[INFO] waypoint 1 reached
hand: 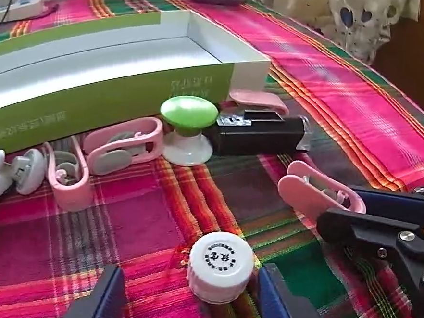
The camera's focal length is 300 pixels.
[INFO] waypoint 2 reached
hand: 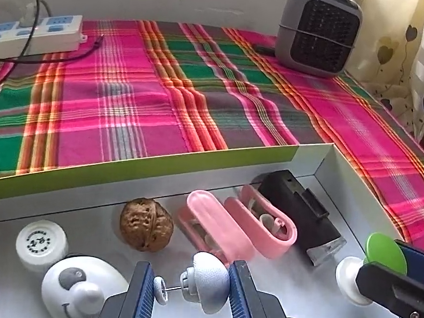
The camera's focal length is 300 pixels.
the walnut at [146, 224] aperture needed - 28 mm.
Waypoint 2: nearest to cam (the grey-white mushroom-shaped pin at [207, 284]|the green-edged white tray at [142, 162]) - The grey-white mushroom-shaped pin.
